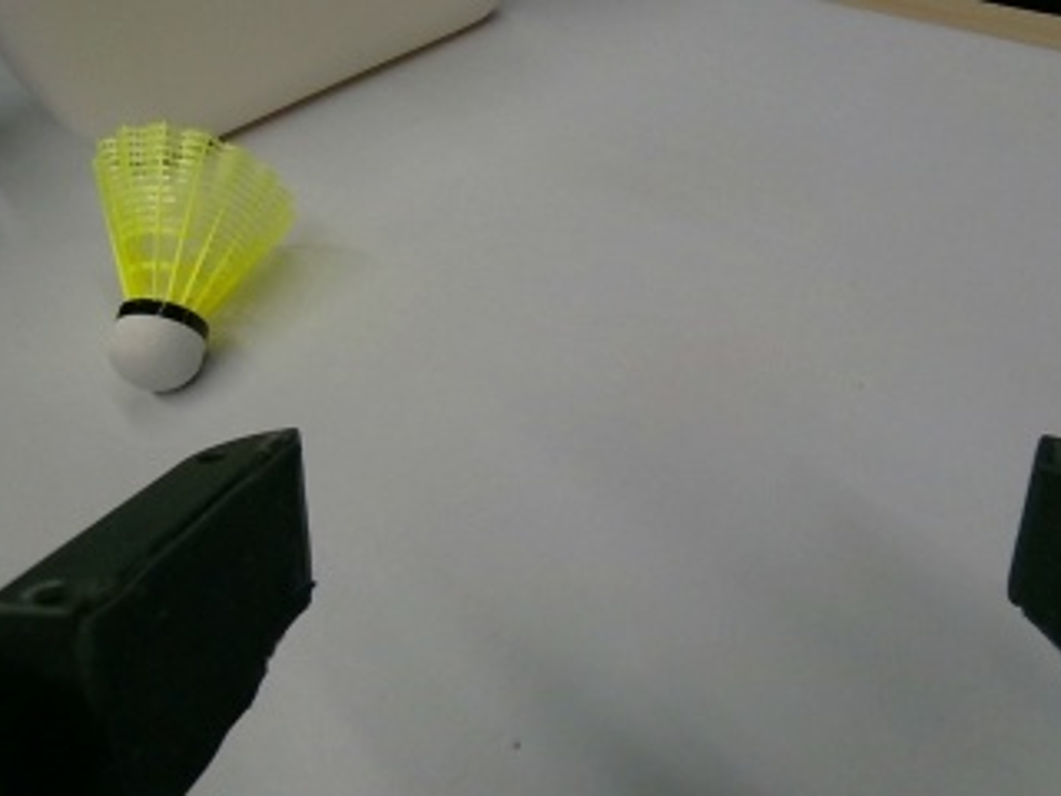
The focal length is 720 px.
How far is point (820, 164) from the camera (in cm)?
28.3
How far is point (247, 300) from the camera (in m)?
0.266
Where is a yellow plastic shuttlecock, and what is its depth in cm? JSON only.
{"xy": [197, 207], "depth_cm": 23.6}
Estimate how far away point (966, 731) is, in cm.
14.3
